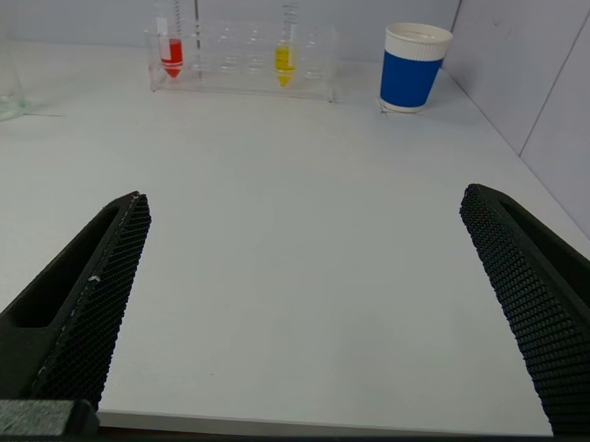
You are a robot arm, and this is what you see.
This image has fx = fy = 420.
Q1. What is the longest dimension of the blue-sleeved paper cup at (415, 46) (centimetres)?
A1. About 10.9 centimetres.

